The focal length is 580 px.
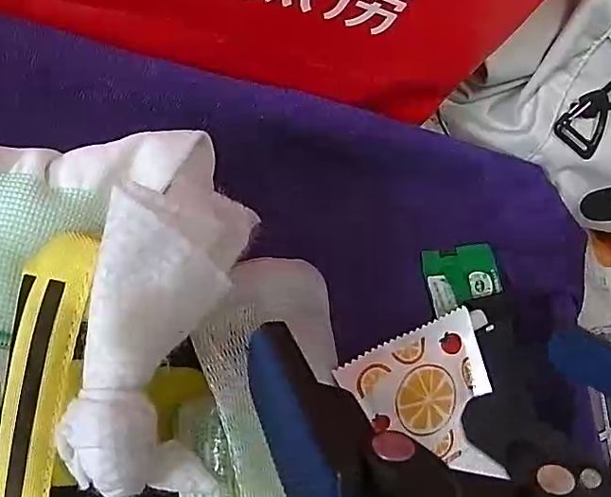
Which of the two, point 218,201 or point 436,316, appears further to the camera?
point 436,316

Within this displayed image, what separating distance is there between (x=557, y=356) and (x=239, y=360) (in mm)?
139

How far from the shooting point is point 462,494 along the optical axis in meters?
0.083

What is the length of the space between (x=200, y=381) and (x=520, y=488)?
10.5cm

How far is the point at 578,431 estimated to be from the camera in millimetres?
275

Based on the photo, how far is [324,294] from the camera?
21.2 cm

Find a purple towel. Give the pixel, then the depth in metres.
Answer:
[317,173], 0.265 metres

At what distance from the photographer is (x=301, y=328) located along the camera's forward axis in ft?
0.624

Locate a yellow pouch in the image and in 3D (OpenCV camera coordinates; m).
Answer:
(53, 475), at (-0.064, 0.064, 0.139)

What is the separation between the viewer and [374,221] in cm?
28.2

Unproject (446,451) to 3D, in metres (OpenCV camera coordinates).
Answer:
(0.061, 0.079, 0.219)

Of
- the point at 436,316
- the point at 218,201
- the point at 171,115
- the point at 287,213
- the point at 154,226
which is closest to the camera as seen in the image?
the point at 154,226

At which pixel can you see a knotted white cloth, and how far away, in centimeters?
(155,286), 14.6 centimeters

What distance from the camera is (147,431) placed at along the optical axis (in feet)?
0.483

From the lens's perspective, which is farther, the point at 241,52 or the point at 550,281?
the point at 550,281

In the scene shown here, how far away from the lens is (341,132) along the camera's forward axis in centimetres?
25.7

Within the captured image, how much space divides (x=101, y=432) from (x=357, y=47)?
0.568 ft

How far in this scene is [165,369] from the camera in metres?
0.160

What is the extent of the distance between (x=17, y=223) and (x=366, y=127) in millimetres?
160

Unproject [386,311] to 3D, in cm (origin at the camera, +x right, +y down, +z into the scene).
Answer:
(3.8, 2.9, 26.8)
